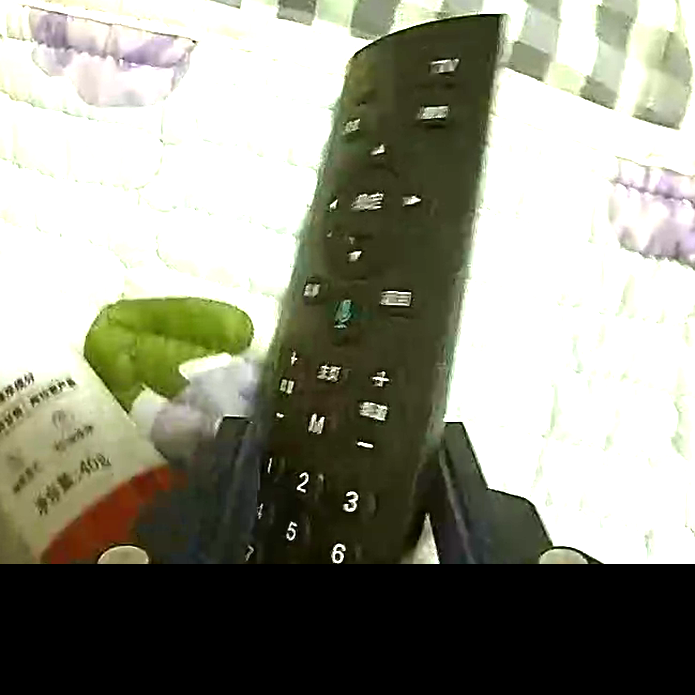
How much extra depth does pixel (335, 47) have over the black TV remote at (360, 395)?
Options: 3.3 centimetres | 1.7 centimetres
3.3 centimetres

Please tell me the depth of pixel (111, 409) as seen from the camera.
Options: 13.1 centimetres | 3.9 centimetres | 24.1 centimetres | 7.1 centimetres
13.1 centimetres

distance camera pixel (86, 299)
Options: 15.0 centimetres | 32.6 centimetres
15.0 centimetres

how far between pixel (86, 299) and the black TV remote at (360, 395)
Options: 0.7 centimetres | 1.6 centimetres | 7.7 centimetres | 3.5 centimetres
7.7 centimetres

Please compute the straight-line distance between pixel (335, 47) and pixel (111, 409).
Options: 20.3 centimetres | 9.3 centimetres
9.3 centimetres

